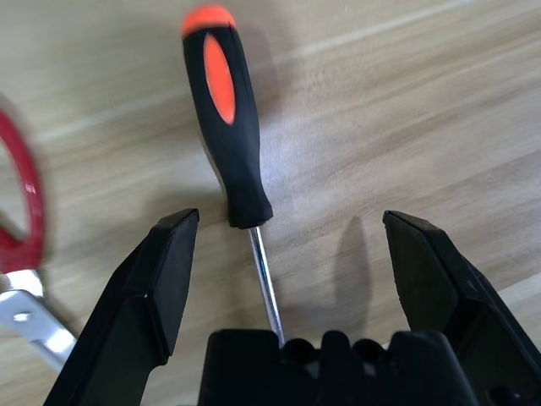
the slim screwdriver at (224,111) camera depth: 12.6 cm
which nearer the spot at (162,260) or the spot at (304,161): The spot at (162,260)
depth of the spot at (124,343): 7.5 cm
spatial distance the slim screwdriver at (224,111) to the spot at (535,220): 15.4 cm
